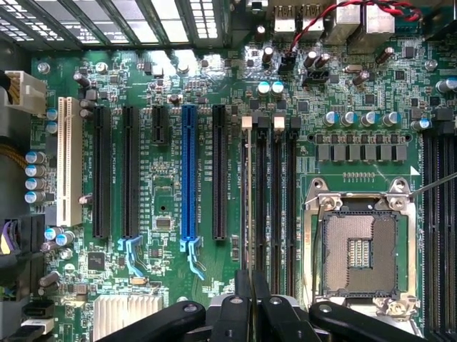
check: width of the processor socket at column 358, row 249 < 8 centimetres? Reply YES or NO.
YES

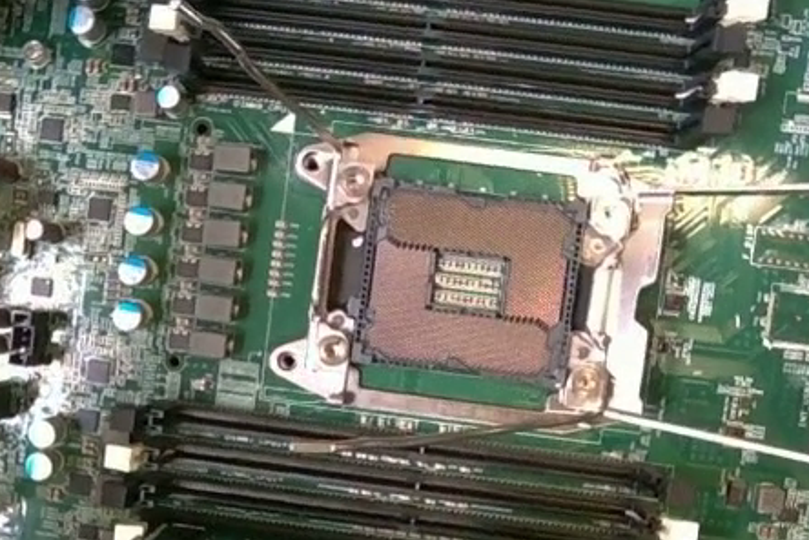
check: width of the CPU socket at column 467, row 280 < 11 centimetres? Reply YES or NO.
YES

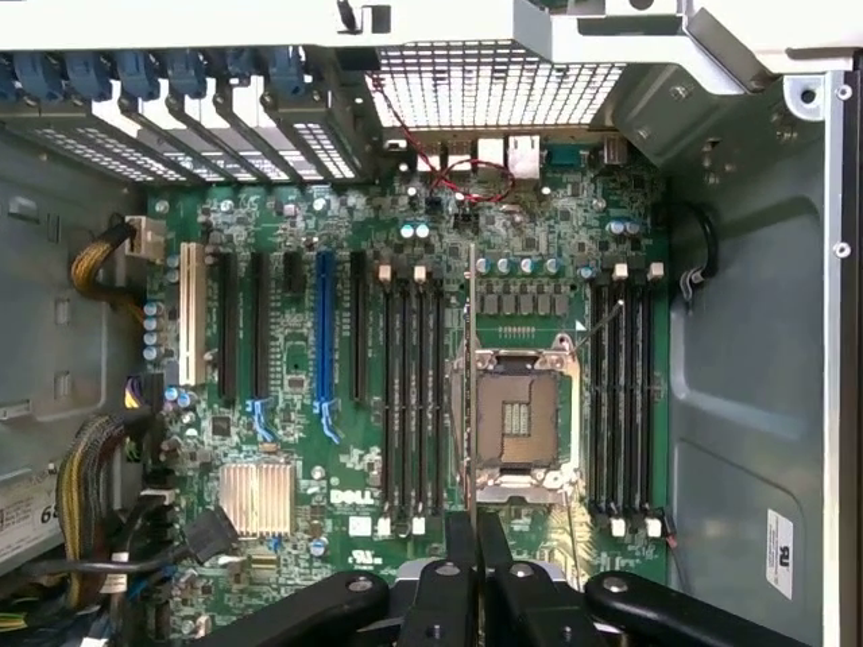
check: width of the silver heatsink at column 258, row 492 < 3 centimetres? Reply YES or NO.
NO

